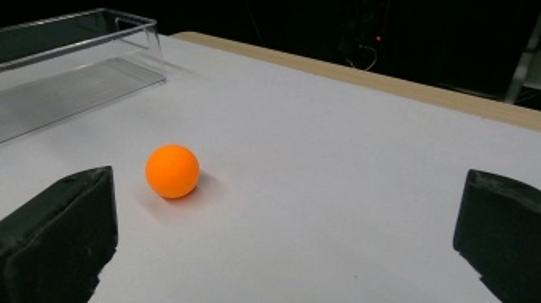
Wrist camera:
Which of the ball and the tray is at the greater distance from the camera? the tray
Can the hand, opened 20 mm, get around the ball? no
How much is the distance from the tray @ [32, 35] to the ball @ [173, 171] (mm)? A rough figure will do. 342 mm
